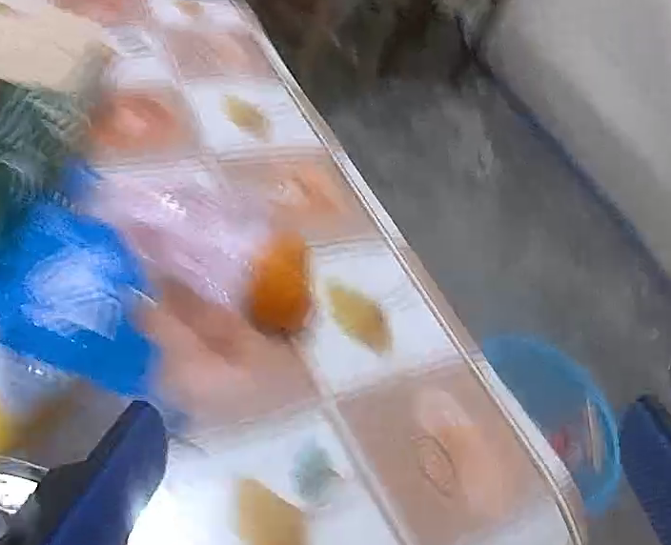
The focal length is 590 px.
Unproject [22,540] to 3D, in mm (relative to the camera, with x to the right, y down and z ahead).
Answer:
(-47, 39, 70)

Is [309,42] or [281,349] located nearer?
[281,349]

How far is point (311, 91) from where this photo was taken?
1.402 m

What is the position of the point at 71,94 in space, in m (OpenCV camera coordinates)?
(-0.153, -0.099, 0.300)

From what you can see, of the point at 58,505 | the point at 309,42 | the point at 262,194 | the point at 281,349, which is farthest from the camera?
the point at 309,42

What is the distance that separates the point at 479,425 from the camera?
313 mm

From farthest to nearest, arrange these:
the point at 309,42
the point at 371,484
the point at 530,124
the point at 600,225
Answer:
the point at 530,124 → the point at 600,225 → the point at 309,42 → the point at 371,484

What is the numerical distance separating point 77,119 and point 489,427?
0.971ft

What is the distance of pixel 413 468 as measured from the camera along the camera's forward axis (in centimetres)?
28.5

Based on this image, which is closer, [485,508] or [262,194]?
[485,508]

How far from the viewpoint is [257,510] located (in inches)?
9.75

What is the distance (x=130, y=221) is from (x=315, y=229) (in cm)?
11.9

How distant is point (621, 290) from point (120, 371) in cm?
131.0

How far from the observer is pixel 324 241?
0.375 meters

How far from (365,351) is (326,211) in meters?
0.110

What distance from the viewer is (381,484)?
27.4 cm

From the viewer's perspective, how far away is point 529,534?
0.906ft

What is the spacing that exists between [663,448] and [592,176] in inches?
63.30

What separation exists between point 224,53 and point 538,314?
863mm

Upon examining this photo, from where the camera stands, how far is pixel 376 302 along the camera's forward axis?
0.354 m

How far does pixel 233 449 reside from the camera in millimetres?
265

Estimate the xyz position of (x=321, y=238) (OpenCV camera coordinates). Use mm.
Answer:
(-9, -22, 375)

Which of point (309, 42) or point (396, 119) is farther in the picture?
point (396, 119)
